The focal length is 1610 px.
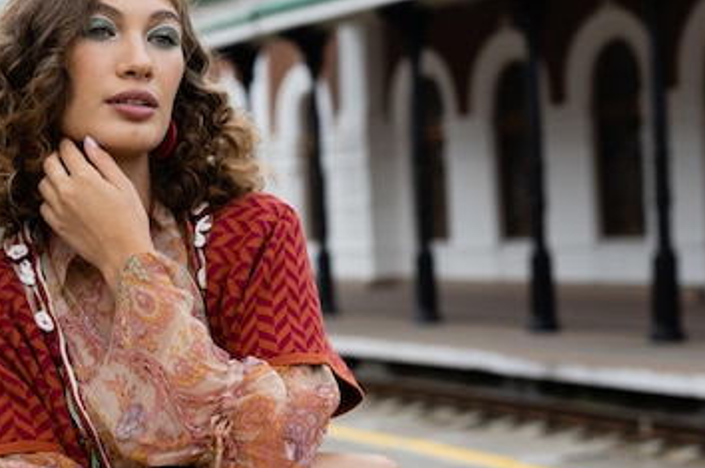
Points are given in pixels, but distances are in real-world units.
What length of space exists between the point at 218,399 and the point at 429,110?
22934 mm

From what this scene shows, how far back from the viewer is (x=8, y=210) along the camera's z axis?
205cm

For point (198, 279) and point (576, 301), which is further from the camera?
point (576, 301)

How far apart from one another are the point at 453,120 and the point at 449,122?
11 cm

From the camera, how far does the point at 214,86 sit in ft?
7.23

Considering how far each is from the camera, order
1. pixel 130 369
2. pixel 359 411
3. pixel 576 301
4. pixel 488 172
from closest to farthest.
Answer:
1. pixel 130 369
2. pixel 359 411
3. pixel 576 301
4. pixel 488 172

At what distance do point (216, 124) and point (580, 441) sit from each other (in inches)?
379

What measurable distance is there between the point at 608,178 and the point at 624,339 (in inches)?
265

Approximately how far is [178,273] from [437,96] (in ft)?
74.2

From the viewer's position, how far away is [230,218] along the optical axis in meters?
2.10

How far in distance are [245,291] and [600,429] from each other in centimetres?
1005

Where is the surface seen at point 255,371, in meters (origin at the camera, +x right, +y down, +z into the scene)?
(-0.11, 0.16, 1.91)

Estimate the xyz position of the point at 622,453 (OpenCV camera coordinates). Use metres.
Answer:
(1.82, 1.48, 10.92)

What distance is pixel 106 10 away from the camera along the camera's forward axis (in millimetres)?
2007

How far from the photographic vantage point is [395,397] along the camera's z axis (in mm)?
14523

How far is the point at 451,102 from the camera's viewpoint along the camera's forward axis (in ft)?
78.3

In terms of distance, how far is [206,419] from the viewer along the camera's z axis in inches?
73.6

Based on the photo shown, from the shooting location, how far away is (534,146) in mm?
16027

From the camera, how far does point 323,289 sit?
64.7 ft

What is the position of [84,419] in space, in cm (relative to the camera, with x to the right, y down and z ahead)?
(-33, 23, 197)

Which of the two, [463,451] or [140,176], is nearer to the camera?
[140,176]

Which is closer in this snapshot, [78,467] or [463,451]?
[78,467]

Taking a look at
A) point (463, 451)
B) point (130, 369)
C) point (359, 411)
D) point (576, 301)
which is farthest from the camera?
point (576, 301)
